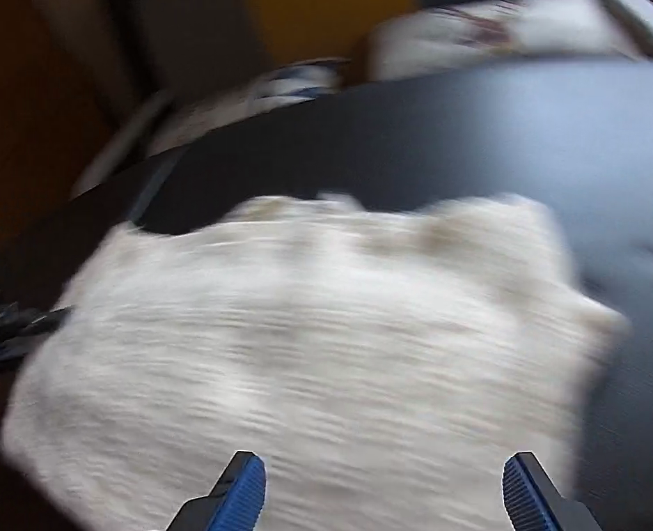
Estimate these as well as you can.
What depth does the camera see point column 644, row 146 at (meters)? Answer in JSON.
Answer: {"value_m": 0.286}
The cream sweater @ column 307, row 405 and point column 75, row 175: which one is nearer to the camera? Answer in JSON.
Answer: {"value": "cream sweater @ column 307, row 405"}
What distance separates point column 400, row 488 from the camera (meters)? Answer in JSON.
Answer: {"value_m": 0.168}
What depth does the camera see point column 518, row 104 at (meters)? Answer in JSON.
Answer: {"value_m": 0.388}
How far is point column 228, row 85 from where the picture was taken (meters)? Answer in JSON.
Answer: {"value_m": 1.149}
